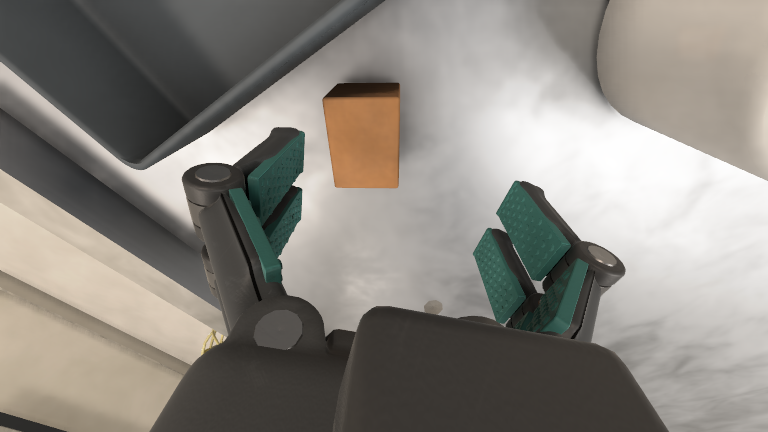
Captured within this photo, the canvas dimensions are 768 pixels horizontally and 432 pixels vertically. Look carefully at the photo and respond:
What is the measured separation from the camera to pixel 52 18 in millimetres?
152

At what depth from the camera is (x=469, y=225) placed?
10.14 inches

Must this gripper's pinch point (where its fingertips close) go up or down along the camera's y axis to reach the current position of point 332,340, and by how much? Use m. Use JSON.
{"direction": "down", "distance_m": 0.029}

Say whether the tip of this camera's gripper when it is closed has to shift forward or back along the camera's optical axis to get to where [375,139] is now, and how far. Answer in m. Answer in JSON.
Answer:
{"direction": "forward", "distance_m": 0.031}

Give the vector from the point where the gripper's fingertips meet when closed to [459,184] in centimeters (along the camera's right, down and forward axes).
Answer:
(5.7, -2.2, 9.7)

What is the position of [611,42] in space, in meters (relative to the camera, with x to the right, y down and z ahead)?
(0.131, -0.100, 0.155)

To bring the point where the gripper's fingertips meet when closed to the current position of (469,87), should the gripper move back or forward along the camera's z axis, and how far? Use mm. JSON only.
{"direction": "forward", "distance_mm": 52}

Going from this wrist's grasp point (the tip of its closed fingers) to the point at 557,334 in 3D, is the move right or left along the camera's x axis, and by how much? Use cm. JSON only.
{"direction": "right", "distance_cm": 3.5}

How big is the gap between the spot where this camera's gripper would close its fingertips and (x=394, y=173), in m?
0.050

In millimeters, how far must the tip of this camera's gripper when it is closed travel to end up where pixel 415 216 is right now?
121

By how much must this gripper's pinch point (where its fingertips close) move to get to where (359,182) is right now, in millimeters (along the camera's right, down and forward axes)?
(-25, -18, 50)

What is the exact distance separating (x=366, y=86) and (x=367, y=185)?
0.212 feet

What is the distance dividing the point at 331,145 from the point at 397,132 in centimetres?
4.2

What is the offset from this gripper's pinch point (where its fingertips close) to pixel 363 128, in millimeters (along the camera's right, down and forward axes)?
(-20, -48, 27)

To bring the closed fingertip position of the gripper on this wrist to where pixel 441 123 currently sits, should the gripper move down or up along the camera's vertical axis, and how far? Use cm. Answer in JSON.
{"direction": "up", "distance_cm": 6.5}

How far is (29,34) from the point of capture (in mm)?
140

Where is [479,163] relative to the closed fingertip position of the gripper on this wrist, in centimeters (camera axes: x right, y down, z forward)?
(7.0, -3.8, 8.4)

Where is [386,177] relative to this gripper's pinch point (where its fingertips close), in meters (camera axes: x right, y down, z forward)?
(-0.006, -0.021, 0.046)

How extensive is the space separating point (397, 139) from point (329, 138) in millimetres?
42

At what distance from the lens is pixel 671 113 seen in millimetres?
134
